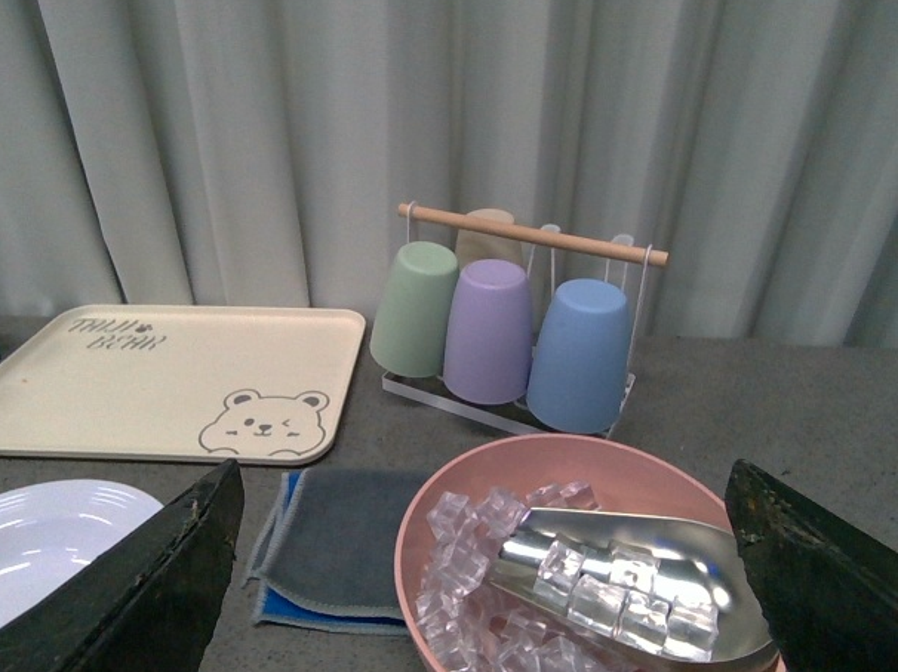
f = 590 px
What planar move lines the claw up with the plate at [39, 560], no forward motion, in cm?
28.4 cm left / 27.3 cm down
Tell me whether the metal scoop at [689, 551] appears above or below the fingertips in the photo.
below
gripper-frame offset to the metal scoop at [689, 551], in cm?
13.2 cm right / 18.2 cm down / 13.9 cm forward
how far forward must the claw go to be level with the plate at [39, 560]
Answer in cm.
~20.6 cm
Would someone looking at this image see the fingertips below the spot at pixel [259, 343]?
yes
